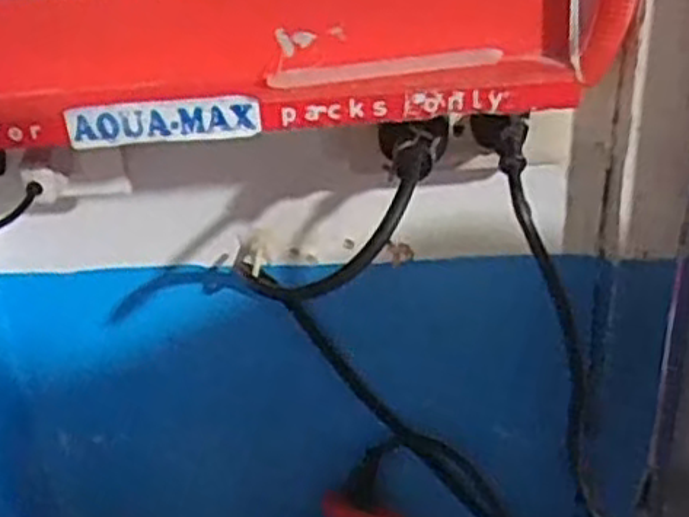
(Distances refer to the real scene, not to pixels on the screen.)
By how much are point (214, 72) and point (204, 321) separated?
0.258 meters

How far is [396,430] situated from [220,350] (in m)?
0.146

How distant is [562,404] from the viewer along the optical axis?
0.693 metres

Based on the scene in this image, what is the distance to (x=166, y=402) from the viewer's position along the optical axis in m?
0.695

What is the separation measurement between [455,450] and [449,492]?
42mm

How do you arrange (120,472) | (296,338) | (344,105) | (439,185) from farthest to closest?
1. (120,472)
2. (296,338)
3. (439,185)
4. (344,105)

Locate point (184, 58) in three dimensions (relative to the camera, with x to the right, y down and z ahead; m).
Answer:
(-0.077, -0.095, 0.429)

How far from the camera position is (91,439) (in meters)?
0.705

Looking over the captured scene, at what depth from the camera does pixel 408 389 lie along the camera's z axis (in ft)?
2.237

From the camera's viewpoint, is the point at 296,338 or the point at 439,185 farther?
the point at 296,338

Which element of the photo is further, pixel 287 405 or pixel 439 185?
pixel 287 405

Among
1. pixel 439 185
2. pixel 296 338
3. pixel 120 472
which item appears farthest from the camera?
pixel 120 472

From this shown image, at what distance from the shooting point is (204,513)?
2.459 feet

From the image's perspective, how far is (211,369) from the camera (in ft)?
2.212

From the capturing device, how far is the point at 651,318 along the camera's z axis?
0.639m

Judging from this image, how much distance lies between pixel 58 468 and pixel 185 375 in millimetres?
134

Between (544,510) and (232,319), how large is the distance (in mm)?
293

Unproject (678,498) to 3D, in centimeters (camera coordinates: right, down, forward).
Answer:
(25.1, 18.1, 72.4)

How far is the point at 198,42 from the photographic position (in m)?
0.419

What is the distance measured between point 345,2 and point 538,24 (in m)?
0.086

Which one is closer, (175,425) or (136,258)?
(136,258)

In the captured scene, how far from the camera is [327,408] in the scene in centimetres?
68.8

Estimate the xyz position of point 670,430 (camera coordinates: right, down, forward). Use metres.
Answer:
(0.238, 0.125, 0.696)
